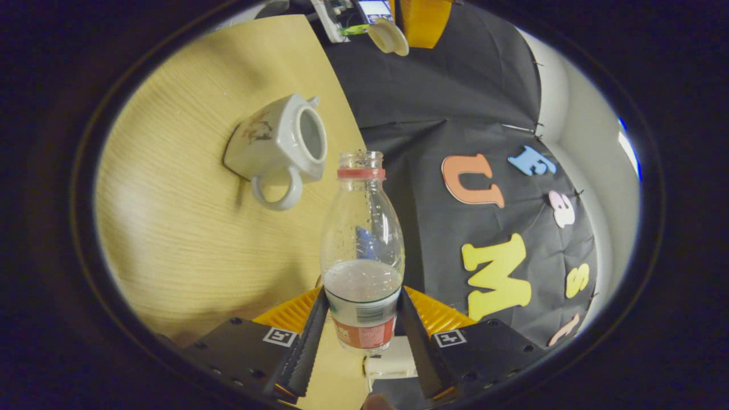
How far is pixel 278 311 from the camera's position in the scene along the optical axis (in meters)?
0.087

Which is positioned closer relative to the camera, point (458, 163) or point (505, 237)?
point (505, 237)

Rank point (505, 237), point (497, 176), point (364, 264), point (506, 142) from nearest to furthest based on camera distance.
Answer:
point (364, 264)
point (505, 237)
point (497, 176)
point (506, 142)

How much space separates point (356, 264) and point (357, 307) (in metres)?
0.037

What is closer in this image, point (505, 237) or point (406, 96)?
point (505, 237)

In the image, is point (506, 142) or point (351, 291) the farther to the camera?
point (506, 142)

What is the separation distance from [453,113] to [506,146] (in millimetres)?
437

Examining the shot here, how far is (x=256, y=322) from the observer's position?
0.065 metres

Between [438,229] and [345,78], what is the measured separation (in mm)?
979

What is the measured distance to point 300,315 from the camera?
8.8cm

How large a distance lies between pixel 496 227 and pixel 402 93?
3.076ft

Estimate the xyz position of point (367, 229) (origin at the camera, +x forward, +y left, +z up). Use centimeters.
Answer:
(10.2, -0.1, -1.3)

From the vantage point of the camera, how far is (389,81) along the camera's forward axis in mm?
768

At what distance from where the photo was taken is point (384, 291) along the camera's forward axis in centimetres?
10.6

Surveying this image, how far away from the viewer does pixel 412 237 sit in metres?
0.651

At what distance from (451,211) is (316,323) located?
714 mm

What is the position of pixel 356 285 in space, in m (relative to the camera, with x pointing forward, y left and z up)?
(0.103, 0.006, -0.053)

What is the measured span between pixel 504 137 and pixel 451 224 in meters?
0.958

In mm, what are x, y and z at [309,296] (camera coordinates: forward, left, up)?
(113, 40, -71)

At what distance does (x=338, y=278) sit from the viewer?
105 millimetres

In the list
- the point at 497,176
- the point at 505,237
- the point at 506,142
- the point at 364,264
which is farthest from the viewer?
the point at 506,142

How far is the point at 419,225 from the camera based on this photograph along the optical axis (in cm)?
67.5

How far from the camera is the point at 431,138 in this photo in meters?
0.935
